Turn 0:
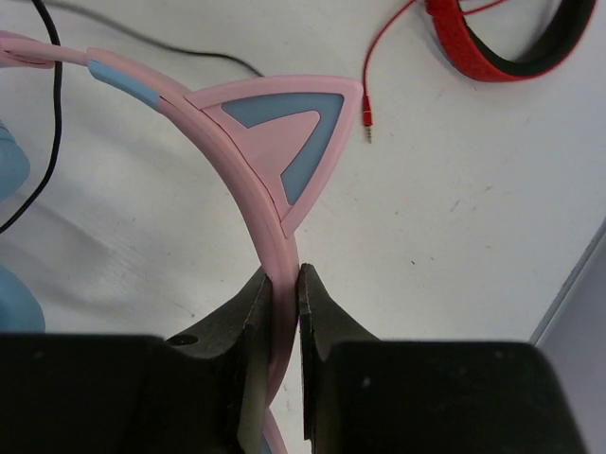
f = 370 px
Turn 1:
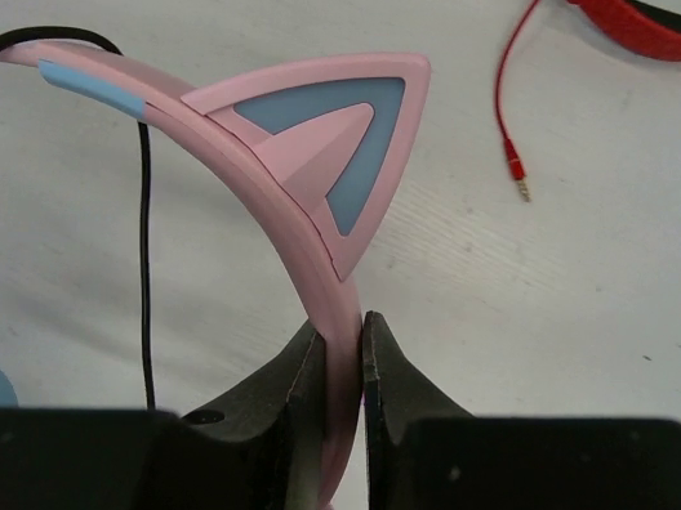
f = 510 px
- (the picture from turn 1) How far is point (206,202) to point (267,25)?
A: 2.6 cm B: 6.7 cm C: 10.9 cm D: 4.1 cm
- C
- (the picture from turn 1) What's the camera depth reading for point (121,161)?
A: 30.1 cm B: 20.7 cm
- A
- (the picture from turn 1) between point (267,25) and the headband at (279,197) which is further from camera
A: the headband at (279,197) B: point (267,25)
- B
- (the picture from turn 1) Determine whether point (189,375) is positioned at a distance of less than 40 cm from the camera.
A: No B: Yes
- B
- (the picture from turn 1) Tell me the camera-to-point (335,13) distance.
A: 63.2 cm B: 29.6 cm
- B
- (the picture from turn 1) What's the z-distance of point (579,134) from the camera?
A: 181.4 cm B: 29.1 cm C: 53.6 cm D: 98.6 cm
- B
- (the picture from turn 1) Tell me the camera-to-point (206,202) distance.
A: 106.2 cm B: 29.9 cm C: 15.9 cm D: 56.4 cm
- B
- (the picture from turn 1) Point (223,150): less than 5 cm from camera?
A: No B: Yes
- A
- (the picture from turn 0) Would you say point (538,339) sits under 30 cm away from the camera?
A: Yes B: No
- B
